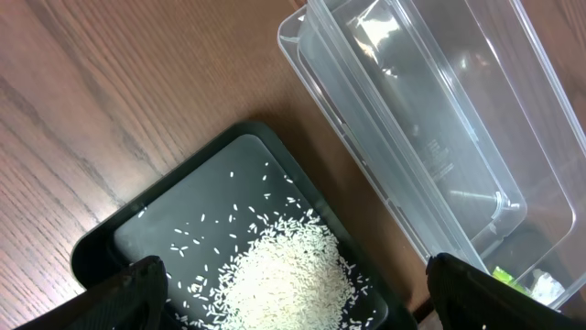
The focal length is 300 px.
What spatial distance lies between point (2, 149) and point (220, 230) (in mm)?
192

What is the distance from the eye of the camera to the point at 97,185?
26.0 centimetres

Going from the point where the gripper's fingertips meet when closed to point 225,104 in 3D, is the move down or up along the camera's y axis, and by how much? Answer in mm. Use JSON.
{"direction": "up", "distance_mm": 91}

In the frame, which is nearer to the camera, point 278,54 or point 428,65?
point 278,54

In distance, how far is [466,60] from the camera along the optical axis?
0.330 m

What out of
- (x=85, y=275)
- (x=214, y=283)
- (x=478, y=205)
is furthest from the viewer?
(x=478, y=205)

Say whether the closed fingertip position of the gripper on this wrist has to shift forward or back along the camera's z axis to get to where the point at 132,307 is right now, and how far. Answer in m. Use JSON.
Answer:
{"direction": "back", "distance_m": 0.018}

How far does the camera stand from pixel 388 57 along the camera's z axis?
0.307 meters

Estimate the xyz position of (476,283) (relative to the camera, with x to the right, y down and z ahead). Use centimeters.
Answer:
(4.5, 2.9, 7.2)

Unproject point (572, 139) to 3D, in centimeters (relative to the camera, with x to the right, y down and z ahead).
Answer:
(34.7, -3.3, 36.8)

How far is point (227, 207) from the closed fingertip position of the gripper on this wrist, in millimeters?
199

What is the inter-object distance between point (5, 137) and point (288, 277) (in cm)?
27.7

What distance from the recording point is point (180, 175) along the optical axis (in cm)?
27.1

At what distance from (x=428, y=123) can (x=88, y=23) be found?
33.7 cm

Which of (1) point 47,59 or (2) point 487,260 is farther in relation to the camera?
(2) point 487,260

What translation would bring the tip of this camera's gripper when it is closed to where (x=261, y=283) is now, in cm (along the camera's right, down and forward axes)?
(-3.3, 8.3, 19.8)

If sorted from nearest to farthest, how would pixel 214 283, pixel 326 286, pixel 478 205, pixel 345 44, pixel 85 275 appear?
pixel 345 44, pixel 85 275, pixel 214 283, pixel 326 286, pixel 478 205

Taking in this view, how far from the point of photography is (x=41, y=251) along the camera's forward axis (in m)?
0.255

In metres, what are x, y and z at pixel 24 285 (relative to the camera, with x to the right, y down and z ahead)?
(-0.233, 0.103, 0.253)

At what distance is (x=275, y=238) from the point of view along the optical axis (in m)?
0.294

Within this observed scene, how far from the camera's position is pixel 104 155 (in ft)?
0.854

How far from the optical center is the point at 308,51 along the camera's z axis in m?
0.280

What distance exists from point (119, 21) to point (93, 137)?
103mm

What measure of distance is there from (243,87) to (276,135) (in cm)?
5.5

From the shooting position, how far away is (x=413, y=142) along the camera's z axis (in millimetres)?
317

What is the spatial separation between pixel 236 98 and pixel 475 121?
26.5cm

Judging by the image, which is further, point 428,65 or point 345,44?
point 428,65
